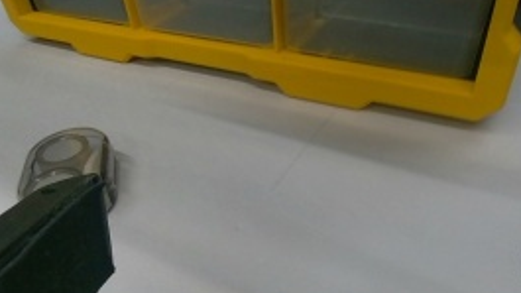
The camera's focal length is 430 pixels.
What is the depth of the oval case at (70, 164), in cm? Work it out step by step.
Actual size ≈ 4.5 cm
Opposite edges: (26, 158), (117, 172)
Size in the image = √((117 - 26)² + (172 - 158)²) = 92 px
Distance = focal length · actual size / size in the image = 430 · 4.5 / 92 = 21.0 cm
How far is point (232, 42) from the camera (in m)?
0.289
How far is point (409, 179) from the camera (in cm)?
21.1
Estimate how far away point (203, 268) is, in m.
0.175
